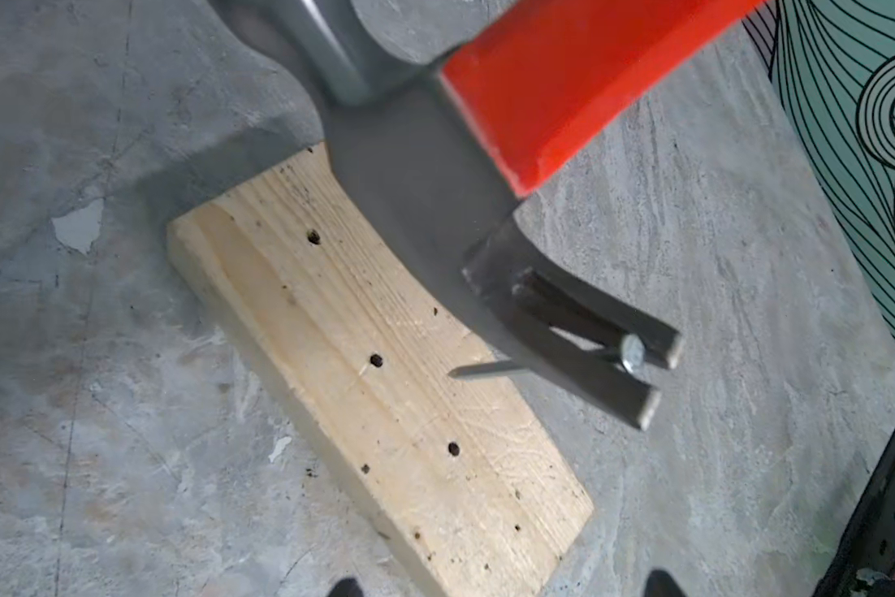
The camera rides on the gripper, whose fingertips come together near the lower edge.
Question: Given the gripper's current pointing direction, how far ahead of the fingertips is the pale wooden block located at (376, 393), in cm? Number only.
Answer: 11.5

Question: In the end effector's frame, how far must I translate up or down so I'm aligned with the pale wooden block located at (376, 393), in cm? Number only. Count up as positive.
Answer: -4.8

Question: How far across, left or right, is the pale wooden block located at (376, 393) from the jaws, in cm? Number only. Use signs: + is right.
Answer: -5.1

